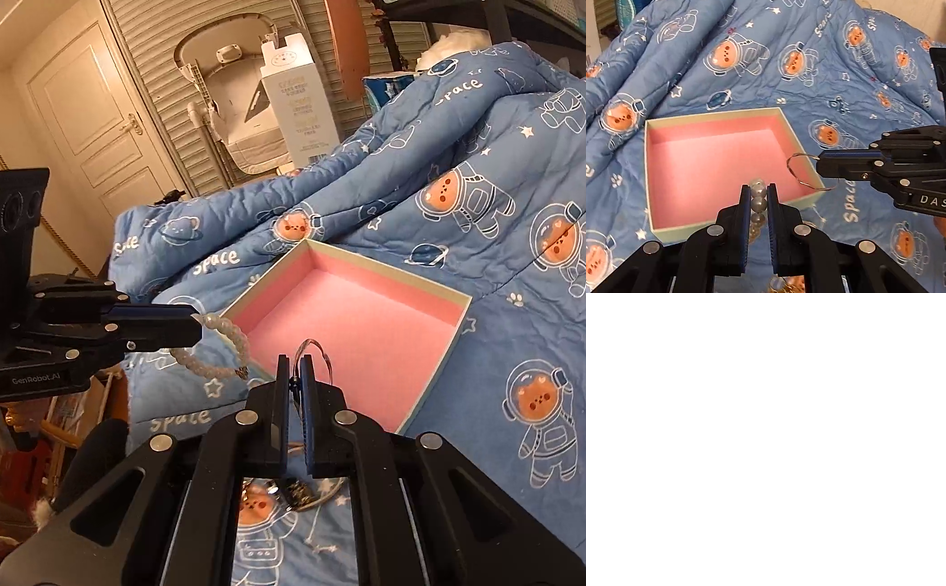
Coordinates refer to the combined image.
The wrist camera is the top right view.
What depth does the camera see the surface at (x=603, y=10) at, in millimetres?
924 millimetres
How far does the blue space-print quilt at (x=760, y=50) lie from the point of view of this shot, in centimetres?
34.2 centimetres
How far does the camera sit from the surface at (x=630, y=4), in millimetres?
336 millimetres
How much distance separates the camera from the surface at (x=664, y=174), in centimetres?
25.5 centimetres
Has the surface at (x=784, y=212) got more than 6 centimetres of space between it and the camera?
yes
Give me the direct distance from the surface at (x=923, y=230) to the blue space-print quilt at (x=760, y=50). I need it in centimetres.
44.6 centimetres
